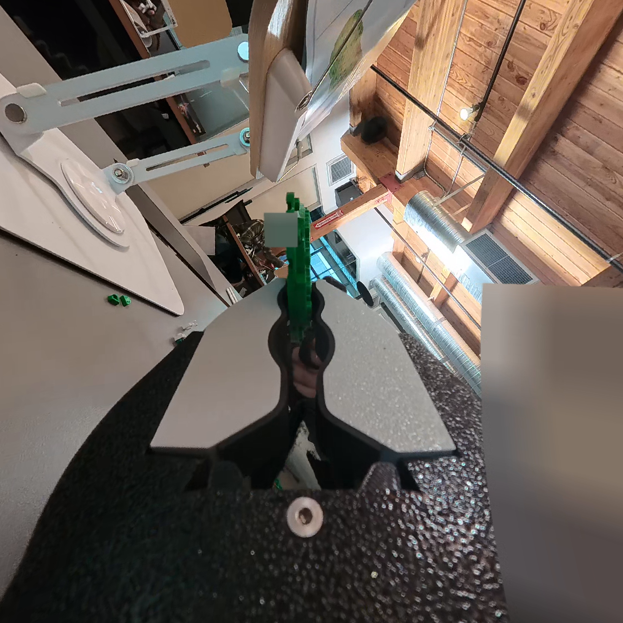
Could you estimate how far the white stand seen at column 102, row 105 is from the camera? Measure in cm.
I'd estimate 16.8 cm.
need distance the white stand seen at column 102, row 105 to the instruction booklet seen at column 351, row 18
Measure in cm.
My estimate is 14.6 cm.
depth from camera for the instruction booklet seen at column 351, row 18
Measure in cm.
The depth is 16.0 cm.
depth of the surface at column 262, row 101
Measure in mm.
187 mm or so.
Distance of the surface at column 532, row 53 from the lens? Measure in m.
About 2.387 m.
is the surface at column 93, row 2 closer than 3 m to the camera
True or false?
true
